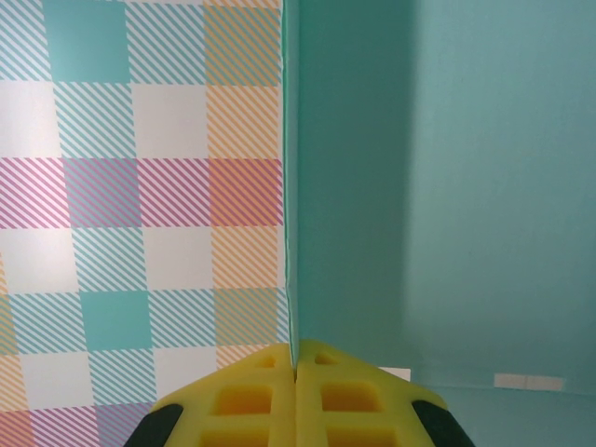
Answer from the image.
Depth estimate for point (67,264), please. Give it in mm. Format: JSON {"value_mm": 472}
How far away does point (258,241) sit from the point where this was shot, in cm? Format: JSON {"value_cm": 48.9}
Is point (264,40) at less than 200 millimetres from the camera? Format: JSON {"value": false}
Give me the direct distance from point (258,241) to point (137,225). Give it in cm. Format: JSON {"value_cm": 15.7}
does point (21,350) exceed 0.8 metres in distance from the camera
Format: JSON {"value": false}
